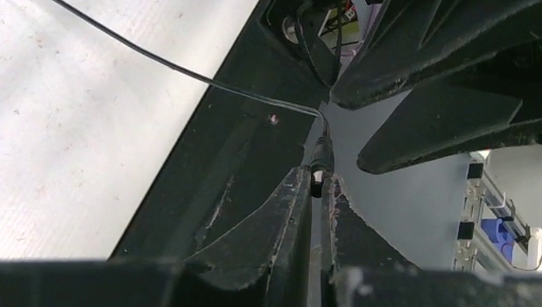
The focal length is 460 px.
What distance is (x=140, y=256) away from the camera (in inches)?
14.72

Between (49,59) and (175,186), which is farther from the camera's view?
(175,186)

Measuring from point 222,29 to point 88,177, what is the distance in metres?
0.185

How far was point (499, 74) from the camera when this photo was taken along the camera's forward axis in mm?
201

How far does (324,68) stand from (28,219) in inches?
13.21

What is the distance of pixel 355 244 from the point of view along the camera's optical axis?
0.279 feet

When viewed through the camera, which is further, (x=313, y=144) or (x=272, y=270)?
(x=313, y=144)

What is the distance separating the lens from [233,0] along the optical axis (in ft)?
1.511

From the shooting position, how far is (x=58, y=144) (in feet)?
1.120

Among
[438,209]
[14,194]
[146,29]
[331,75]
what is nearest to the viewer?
[14,194]

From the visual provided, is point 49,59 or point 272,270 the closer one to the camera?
point 272,270

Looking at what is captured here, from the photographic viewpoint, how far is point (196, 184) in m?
0.412

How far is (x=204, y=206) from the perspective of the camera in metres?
0.415

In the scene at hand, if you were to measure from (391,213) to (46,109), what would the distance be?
1.422 ft

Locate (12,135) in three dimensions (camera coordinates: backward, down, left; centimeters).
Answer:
(-32.3, -1.2, 16.7)

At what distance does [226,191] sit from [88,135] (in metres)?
0.128

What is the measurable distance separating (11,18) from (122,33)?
7.7 cm

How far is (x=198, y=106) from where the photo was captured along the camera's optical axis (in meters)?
0.424

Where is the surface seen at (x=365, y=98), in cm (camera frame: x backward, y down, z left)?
(-17.1, -2.1, -3.6)

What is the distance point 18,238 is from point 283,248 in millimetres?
289

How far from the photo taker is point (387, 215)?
23.77 inches

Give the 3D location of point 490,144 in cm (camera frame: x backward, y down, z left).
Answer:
(-19.1, -0.4, -9.6)

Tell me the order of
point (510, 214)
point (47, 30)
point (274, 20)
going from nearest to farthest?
point (47, 30)
point (274, 20)
point (510, 214)
